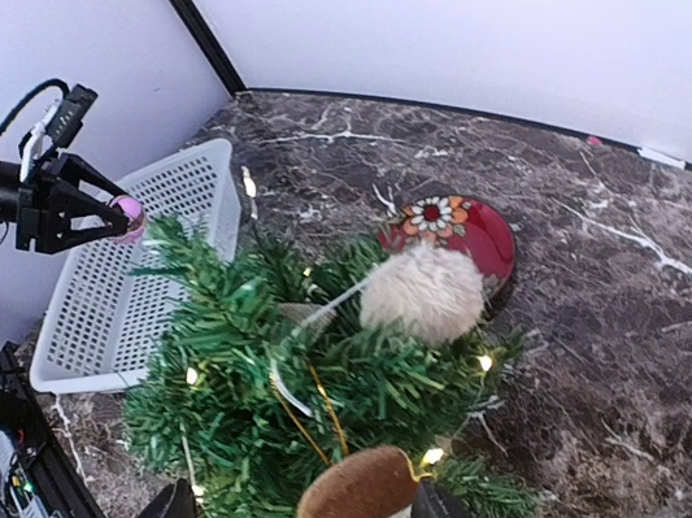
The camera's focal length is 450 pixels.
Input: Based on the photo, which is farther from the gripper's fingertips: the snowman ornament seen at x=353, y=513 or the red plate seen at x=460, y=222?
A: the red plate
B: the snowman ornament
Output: A: the red plate
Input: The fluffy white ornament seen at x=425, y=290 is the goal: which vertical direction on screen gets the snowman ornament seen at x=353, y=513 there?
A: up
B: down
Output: A: up
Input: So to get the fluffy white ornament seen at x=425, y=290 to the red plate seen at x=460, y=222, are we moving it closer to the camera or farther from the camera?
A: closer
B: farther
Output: B: farther
